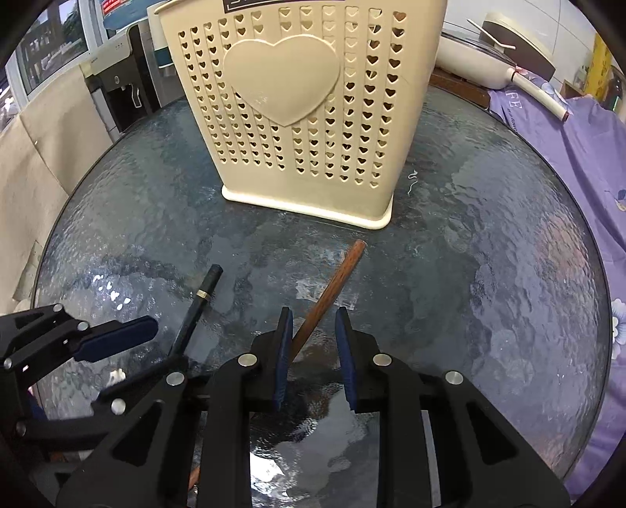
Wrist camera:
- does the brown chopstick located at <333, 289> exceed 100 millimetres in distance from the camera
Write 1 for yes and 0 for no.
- 1
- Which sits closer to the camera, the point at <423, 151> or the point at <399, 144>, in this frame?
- The point at <399, 144>
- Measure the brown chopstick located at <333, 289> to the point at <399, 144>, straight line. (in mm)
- 89 millimetres
